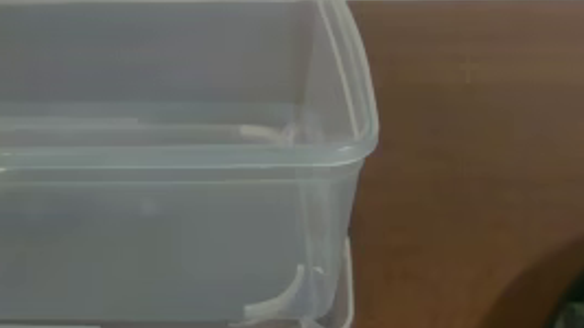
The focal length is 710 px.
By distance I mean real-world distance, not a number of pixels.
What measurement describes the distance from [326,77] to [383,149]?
0.102 meters

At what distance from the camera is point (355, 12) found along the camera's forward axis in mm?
598

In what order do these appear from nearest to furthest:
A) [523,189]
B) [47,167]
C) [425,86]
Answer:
[47,167] → [523,189] → [425,86]

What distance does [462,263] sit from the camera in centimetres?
36.1

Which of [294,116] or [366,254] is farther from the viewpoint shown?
[294,116]

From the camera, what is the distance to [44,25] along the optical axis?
0.408 m

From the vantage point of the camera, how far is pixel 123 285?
307 millimetres

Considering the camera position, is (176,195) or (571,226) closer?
(176,195)

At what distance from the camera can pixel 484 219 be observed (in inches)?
15.36

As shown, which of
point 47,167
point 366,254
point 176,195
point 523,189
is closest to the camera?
point 47,167

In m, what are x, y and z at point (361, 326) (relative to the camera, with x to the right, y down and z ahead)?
(0.030, 0.071, 0.326)

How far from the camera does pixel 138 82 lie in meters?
0.439

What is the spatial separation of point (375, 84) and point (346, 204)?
9.13 inches

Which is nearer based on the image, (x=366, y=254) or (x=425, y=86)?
(x=366, y=254)

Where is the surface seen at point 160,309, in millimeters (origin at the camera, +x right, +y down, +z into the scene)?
(-58, 63, 311)

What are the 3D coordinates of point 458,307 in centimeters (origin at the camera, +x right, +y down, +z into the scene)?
(7.4, 6.4, 33.9)

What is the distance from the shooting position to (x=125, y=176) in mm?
255

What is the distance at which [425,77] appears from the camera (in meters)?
0.511

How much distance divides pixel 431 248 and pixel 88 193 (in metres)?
0.182

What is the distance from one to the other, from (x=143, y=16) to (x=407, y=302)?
21.4 cm

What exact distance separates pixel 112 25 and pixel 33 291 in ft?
0.569

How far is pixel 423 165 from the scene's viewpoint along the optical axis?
426 millimetres

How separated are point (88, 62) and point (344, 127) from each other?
0.207m
